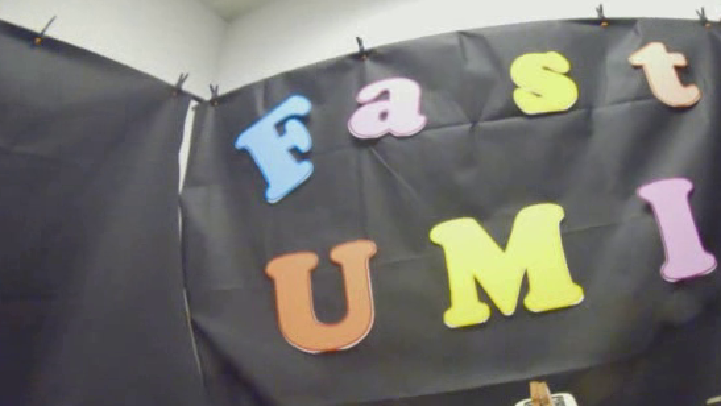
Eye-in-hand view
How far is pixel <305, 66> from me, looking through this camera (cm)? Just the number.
140.9
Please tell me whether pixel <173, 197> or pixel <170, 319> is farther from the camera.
pixel <173, 197>
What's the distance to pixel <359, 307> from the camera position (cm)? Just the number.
101.0
